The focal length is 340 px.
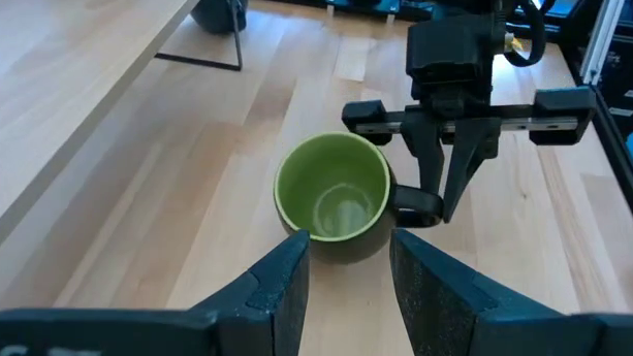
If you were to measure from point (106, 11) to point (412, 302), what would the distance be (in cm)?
34.4

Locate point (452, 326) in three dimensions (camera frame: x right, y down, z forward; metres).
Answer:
(0.027, 0.030, 0.065)

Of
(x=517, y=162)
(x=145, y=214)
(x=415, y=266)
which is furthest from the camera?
(x=517, y=162)

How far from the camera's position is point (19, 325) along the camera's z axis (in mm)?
35

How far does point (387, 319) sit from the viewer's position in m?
0.29

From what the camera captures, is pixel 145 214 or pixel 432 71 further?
pixel 145 214

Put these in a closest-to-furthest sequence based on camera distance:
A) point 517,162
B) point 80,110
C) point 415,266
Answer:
point 415,266 < point 80,110 < point 517,162

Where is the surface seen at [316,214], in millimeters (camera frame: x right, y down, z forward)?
(0, 30, 279)

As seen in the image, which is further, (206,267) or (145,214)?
(145,214)

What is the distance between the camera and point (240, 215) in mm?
349

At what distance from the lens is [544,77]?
0.52 meters

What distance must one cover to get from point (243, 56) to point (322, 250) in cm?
38.0

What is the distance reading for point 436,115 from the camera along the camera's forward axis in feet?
0.88

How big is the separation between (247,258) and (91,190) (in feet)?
0.62

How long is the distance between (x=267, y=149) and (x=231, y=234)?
0.12 m

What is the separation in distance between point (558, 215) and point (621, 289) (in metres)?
0.09

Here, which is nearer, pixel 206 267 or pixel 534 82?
pixel 206 267

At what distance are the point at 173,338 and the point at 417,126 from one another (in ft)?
0.85

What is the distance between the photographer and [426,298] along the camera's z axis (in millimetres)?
77

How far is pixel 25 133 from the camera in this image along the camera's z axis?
208 mm

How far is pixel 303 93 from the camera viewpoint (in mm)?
467

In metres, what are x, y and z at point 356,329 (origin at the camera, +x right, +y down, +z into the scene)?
(0.035, 0.132, 0.288)

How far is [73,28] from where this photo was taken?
0.28 meters
